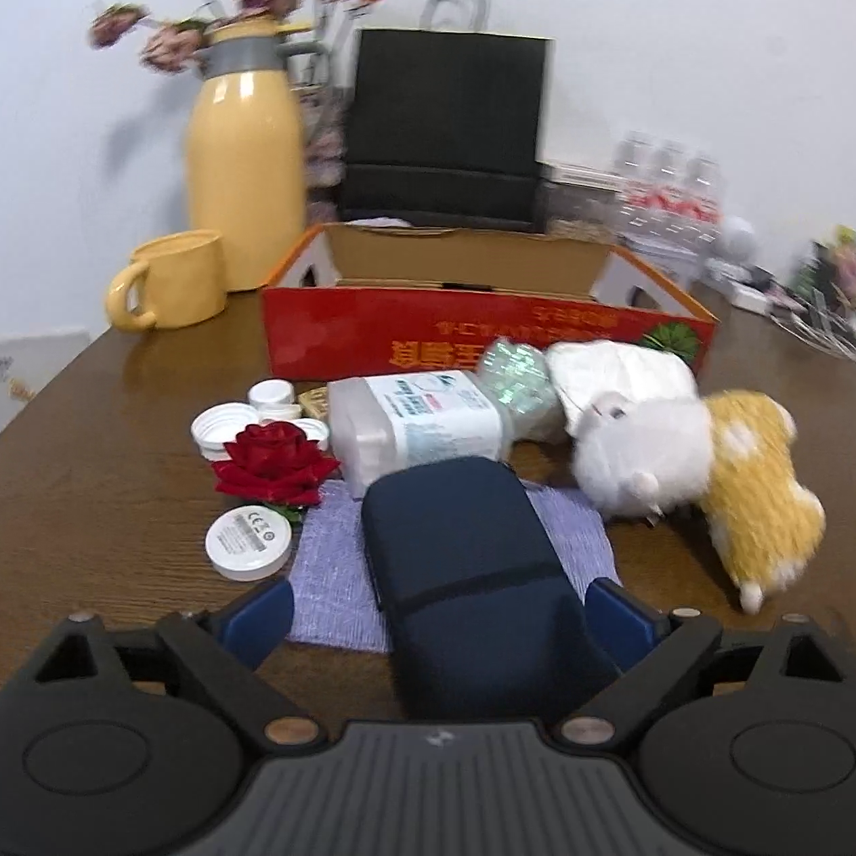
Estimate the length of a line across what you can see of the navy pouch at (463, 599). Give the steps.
Real size ≈ 7.0 cm
Endpoints: (383, 618), (567, 575)
Size in the image = √((567 − 383)² + (618 − 575)²) = 189 px
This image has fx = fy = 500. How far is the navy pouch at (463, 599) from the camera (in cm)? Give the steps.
Depth = focal length × real size / size in the image = 500 × 7.0 / 189 = 18.5 cm
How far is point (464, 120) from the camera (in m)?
0.526
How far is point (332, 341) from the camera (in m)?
0.321
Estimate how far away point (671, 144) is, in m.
0.596
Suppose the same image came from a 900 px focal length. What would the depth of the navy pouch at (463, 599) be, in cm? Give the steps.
Depth = focal length × real size / size in the image = 900 × 7.0 / 189 = 33.3 cm
